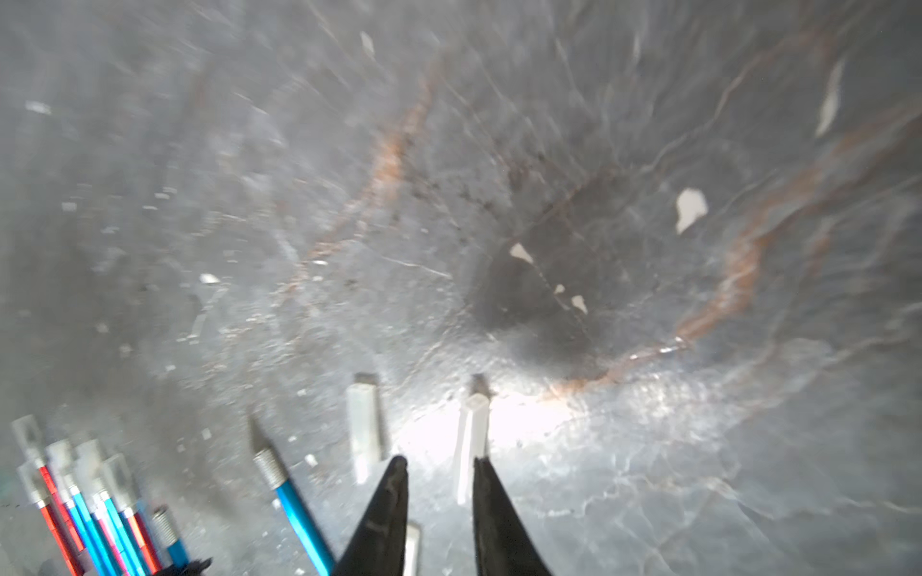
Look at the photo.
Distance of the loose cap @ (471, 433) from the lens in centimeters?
~13.4 cm
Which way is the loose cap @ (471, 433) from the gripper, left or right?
right
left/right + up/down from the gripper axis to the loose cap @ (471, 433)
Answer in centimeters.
1.0 cm right / 2.2 cm down
